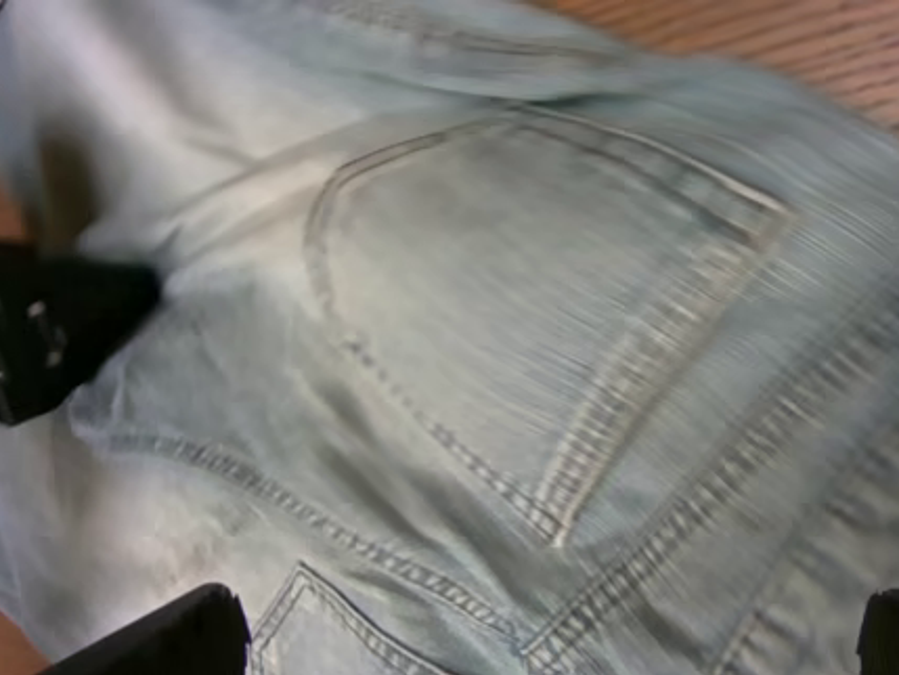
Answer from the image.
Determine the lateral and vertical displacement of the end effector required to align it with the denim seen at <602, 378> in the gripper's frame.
Right: 1.6cm, down: 2.3cm
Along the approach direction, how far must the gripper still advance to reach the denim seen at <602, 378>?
13.0cm
